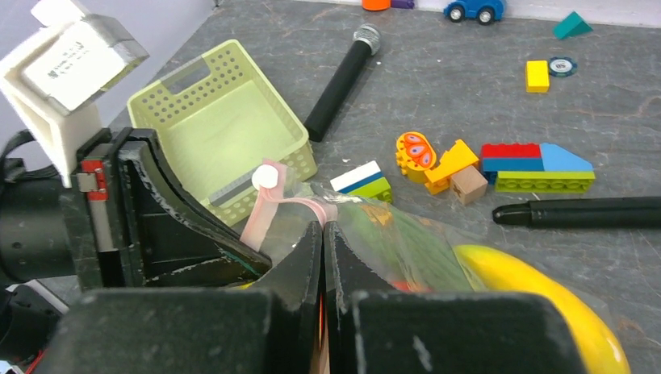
Q: quick check: the spot at 218,144 or the spot at 630,156 closer to cam? Tell me briefly.
A: the spot at 630,156
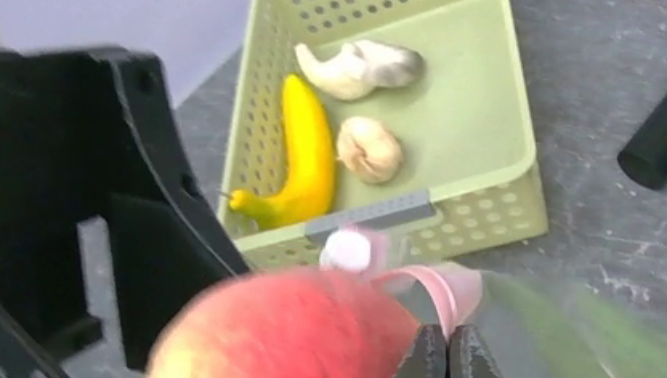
Q: quick check: the spot at 95,148 or the spot at 68,18 closer to cam? Tell me briefly.
A: the spot at 95,148
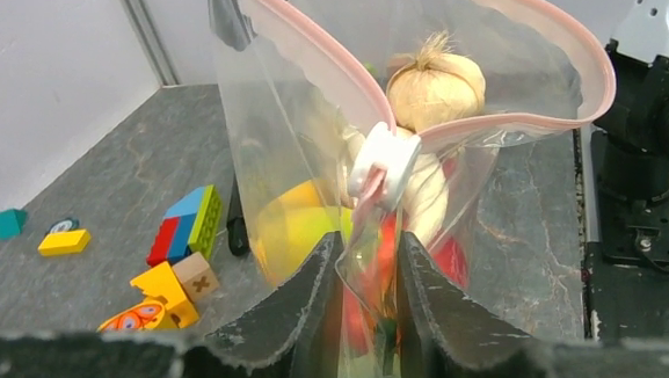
Q: quick check: the spot at 569,300 or the spot at 246,292 closer to cam? Tell me briefly.
A: the spot at 569,300
